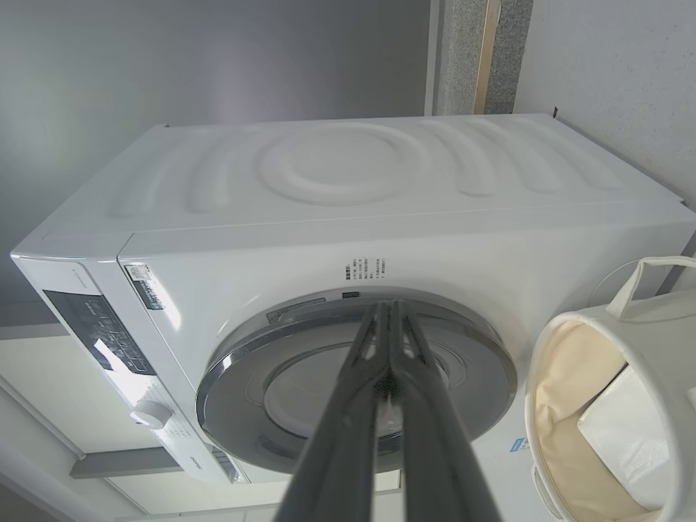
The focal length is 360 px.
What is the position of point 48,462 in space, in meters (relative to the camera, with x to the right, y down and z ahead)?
(-1.383, 0.936, 1.741)

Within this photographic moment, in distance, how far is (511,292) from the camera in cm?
44.4

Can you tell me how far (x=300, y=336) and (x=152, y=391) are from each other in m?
0.294

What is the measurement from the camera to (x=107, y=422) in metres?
1.768

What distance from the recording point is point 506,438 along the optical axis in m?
0.712

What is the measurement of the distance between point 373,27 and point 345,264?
0.975 metres

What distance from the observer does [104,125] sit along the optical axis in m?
1.186

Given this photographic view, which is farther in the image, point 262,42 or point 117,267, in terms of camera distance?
point 262,42

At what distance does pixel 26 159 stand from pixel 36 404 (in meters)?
1.088

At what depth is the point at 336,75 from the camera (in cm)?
113.9

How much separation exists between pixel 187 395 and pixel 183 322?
0.169 meters

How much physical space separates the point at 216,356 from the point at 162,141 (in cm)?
42.6

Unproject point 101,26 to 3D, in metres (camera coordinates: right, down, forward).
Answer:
(-0.691, -0.658, 1.041)

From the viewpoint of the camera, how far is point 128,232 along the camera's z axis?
0.443m

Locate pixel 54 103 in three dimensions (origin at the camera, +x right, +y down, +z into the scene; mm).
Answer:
(-890, -480, 1148)

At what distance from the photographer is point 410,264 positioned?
411 millimetres

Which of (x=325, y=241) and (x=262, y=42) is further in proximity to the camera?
(x=262, y=42)

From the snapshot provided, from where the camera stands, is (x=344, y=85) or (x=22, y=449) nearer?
(x=344, y=85)

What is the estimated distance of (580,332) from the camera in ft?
1.506

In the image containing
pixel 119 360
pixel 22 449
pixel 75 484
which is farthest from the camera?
pixel 75 484

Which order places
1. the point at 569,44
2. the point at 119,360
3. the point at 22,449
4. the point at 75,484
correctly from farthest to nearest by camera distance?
the point at 75,484, the point at 22,449, the point at 569,44, the point at 119,360

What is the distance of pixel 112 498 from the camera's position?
2.017 meters

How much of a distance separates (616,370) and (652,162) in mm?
324
